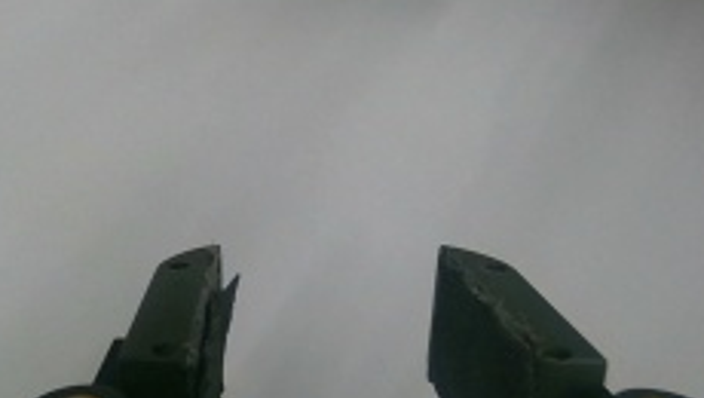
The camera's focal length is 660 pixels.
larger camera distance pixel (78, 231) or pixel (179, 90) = Pixel (179, 90)
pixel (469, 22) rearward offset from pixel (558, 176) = 4 centimeters
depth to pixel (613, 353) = 19 centimeters
